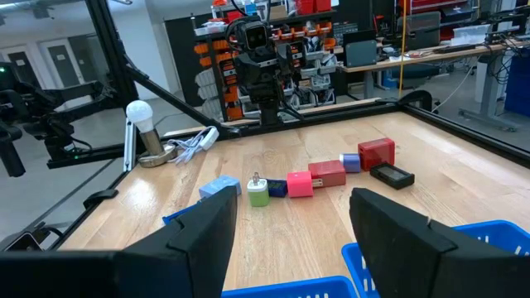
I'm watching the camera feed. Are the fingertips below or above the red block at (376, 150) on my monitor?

In the shot, the fingertips are below the red block at (376, 150).

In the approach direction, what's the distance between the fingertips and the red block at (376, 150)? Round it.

Roughly 13 inches.

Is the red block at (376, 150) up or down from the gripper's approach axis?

Move down.

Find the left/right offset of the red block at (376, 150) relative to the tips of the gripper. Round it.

My estimate is 7 inches right.

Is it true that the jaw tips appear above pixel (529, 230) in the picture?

Yes.

